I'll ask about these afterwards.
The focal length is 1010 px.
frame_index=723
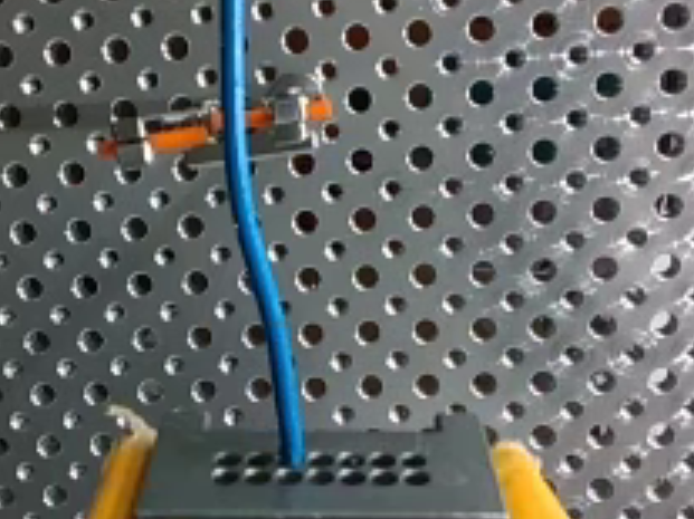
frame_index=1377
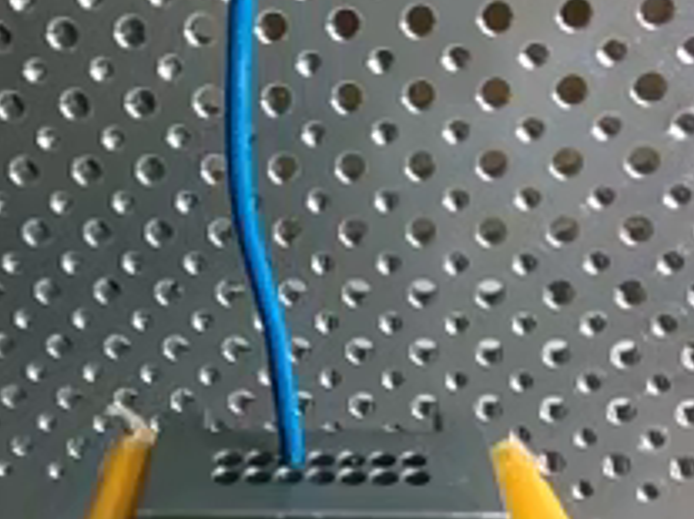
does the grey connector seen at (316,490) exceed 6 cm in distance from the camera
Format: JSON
{"result": true}
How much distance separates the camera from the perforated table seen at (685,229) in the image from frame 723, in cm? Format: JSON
{"result_cm": 33.3}
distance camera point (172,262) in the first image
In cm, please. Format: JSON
{"result_cm": 34.5}
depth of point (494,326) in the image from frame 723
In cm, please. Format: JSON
{"result_cm": 34.7}
